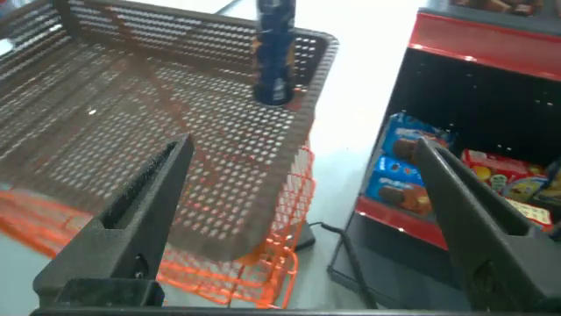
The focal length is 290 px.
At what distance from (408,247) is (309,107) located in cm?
80.5

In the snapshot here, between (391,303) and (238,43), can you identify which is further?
(391,303)

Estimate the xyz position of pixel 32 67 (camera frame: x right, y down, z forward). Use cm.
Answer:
(-43.6, -16.8, 50.0)

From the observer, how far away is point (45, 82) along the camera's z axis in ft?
1.559

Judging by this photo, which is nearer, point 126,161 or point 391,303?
point 126,161

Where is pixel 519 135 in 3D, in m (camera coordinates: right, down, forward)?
(0.474, -0.052, 0.561)

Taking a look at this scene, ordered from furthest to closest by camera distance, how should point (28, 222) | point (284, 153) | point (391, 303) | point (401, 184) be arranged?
point (391, 303)
point (401, 184)
point (28, 222)
point (284, 153)

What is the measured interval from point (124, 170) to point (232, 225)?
0.163 metres

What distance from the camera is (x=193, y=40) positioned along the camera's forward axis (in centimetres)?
48.5

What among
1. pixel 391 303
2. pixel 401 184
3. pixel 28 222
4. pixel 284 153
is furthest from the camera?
pixel 391 303

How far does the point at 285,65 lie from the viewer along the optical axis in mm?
365

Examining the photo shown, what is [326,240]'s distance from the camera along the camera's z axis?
104.2cm

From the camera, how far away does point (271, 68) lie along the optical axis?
364 mm

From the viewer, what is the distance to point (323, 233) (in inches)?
41.79

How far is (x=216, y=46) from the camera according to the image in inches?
18.84

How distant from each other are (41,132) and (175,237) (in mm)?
331

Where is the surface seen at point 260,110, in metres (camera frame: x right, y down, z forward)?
(-0.028, -0.076, 0.421)

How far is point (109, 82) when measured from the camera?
0.477 metres

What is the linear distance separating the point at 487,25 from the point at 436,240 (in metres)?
0.421

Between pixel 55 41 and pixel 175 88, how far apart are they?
282 millimetres

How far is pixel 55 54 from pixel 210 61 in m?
0.300

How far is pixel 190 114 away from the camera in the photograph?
424mm

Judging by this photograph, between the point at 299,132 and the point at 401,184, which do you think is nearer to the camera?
the point at 299,132
